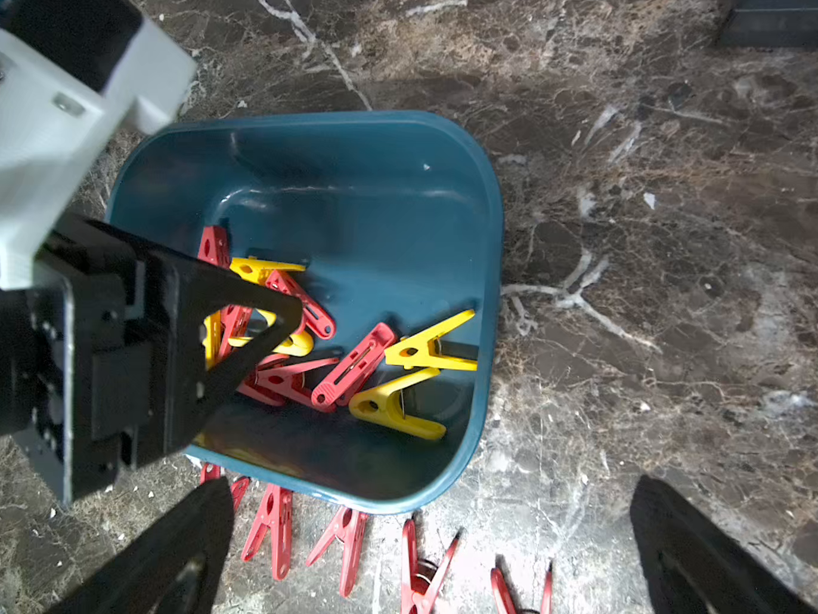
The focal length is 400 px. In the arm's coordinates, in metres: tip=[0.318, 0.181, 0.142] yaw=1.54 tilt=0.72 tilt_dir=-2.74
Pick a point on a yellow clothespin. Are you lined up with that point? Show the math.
Yellow clothespin: pixel (377, 404)
Where the gripper would land if lowered straight down: (515, 410)
Error right in the image ≈ -0.076 m
Error up in the image ≈ 0.001 m
Image right, in the arm's axes = (cos(yaw), sin(yaw)) = (cos(1.54), sin(1.54)) = (0.031, 1.000)
Image up, in the arm's axes = (-sin(yaw), cos(yaw)) = (-1.000, 0.031)
Move = error right × image right + error up × image up = -0.076 × (0.031, 1.000) + 0.001 × (-1.000, 0.031) = (-0.003, -0.076) m
Target = tip + move = (0.318, 0.181) + (-0.003, -0.076) = (0.315, 0.105) m
Distance to move = √((-0.003)² + (-0.076)²) = 0.076 m
Lined up (within 0.02 m)? 0.076 ≥ 0.02, so no
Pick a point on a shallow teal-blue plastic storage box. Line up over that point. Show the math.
Shallow teal-blue plastic storage box: pixel (365, 195)
Where the gripper would land if lowered straight down: (515, 410)
Error right in the image ≈ -0.091 m
Error up in the image ≈ 0.120 m
Image right, in the arm's axes = (cos(yaw), sin(yaw)) = (cos(1.54), sin(1.54)) = (0.031, 1.000)
Image up, in the arm's axes = (-sin(yaw), cos(yaw)) = (-1.000, 0.031)
Move = error right × image right + error up × image up = -0.091 × (0.031, 1.000) + 0.120 × (-1.000, 0.031) = (-0.123, -0.087) m
Target = tip + move = (0.318, 0.181) + (-0.123, -0.087) = (0.195, 0.094) m
Distance to move = √((-0.123)² + (-0.087)²) = 0.151 m
Lined up already (within 0.02 m)? 0.151 ≥ 0.02, so no
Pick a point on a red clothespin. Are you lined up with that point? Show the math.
Red clothespin: pixel (273, 518)
Where the gripper would land if lowered straight down: (515, 410)
Error right in the image ≈ -0.147 m
Error up in the image ≈ -0.066 m
Image right, in the arm's axes = (cos(yaw), sin(yaw)) = (cos(1.54), sin(1.54)) = (0.031, 1.000)
Image up, in the arm's axes = (-sin(yaw), cos(yaw)) = (-1.000, 0.031)
Move = error right × image right + error up × image up = -0.147 × (0.031, 1.000) + (-0.066) × (-1.000, 0.031) = (0.061, -0.149) m
Target = tip + move = (0.318, 0.181) + (0.061, -0.149) = (0.379, 0.032) m
Distance to move = √(0.061² + (-0.149)²) = 0.161 m
Lined up (within 0.02 m)? 0.161 ≥ 0.02, so no
